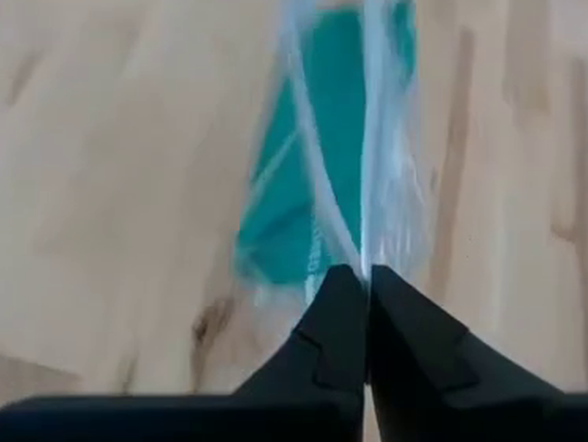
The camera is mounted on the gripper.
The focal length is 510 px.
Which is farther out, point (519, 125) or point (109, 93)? Point (519, 125).
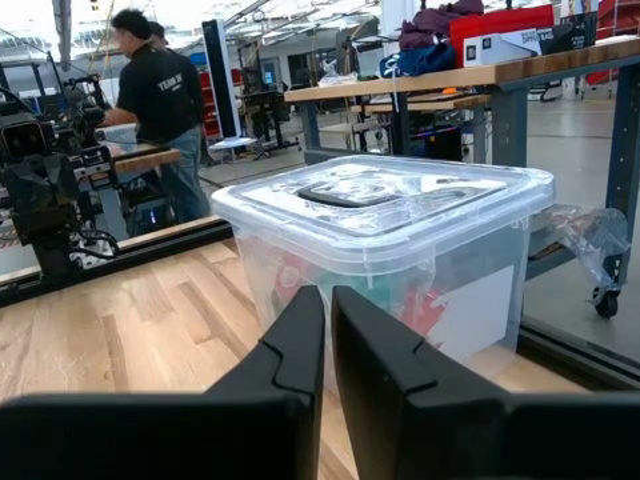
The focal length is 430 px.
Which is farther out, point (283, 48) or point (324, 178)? Point (283, 48).
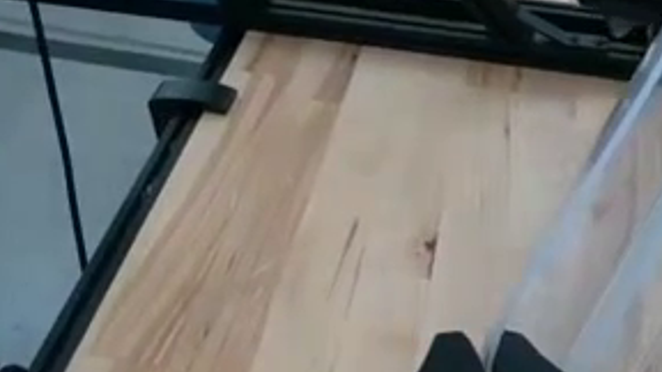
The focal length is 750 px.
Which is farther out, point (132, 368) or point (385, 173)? Point (385, 173).
